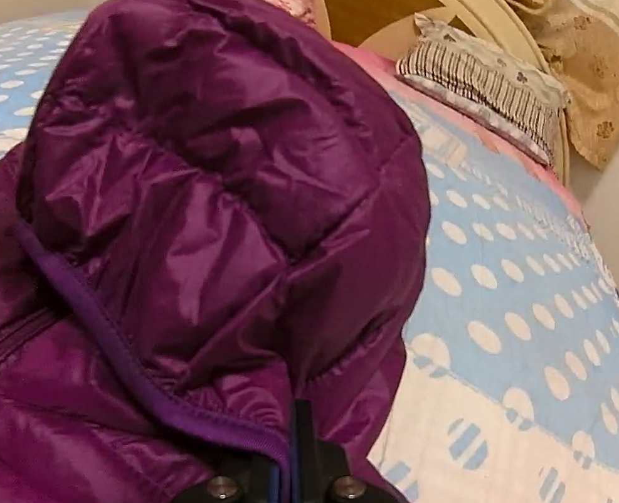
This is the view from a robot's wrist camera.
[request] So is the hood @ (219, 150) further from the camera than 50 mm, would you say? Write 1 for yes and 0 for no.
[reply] 1
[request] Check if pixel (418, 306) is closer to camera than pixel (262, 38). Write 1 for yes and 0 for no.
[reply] 0
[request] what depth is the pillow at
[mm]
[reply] 1024
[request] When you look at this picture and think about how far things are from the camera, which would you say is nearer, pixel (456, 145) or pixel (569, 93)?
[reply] pixel (456, 145)
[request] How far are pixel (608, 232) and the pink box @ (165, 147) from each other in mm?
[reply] Not visible.
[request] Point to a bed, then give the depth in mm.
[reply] (545, 326), 297 mm
